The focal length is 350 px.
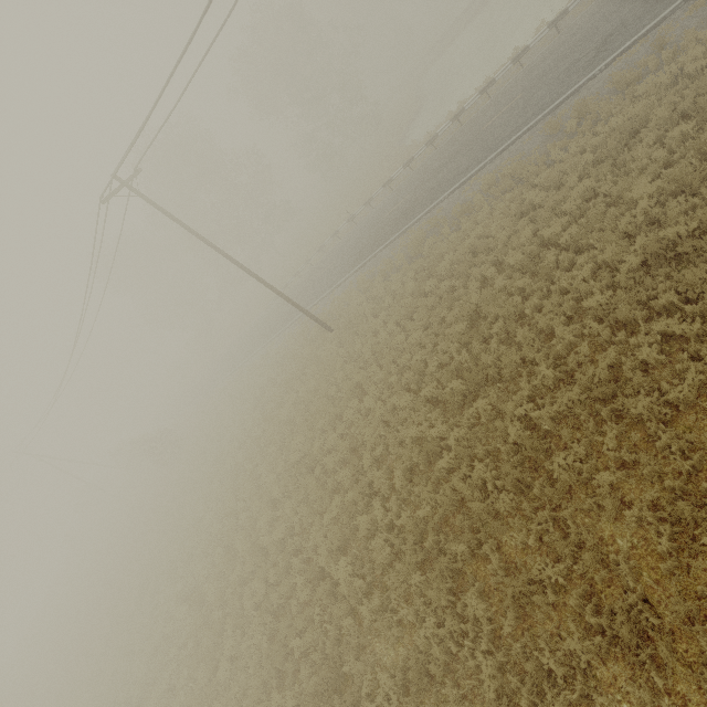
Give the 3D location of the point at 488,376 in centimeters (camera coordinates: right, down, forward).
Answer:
(364, 61, 952)

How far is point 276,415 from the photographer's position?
65.3 feet

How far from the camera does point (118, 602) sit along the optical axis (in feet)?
74.5

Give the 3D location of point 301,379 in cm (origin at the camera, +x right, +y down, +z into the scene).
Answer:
(-299, 148, 2016)

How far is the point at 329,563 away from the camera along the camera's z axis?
403 inches

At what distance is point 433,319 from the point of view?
13414mm

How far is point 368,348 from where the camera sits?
15695 millimetres

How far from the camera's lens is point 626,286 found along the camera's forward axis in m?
8.14

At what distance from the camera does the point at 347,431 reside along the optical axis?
13469 mm

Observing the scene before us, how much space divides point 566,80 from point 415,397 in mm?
15437

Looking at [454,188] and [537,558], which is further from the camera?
[454,188]

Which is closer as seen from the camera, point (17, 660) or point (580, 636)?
point (580, 636)

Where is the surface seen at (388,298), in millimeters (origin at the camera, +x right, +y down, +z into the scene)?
(1635, -2569, 16609)

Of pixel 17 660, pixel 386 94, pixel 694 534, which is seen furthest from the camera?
pixel 386 94

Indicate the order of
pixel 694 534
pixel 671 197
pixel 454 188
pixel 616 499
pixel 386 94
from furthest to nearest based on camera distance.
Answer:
1. pixel 386 94
2. pixel 454 188
3. pixel 671 197
4. pixel 616 499
5. pixel 694 534

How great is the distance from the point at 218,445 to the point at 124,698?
1292cm

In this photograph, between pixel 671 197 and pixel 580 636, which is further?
pixel 671 197

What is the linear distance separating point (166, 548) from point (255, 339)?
58.2 ft

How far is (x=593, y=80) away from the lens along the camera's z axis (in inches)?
551
